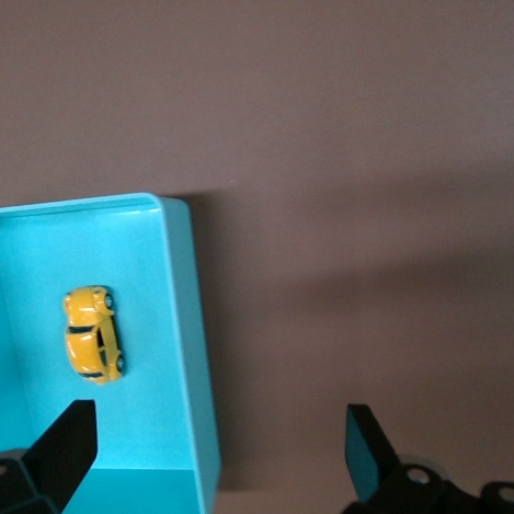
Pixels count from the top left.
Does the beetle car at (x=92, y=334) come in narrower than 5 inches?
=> Yes.
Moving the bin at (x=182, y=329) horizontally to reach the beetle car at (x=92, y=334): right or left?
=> Left.
